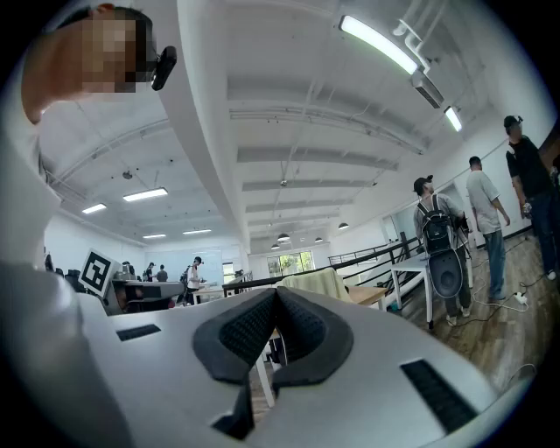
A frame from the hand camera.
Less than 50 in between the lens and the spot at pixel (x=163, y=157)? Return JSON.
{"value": false}
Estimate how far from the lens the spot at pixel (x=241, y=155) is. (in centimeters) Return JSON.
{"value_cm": 288.6}
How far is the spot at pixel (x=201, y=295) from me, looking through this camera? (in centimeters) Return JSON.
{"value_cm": 273.3}
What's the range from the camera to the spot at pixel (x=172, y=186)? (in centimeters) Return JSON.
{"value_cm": 341.3}
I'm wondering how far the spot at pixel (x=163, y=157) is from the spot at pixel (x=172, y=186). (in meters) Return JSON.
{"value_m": 1.311}
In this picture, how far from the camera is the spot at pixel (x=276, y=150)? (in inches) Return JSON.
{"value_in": 119.4}
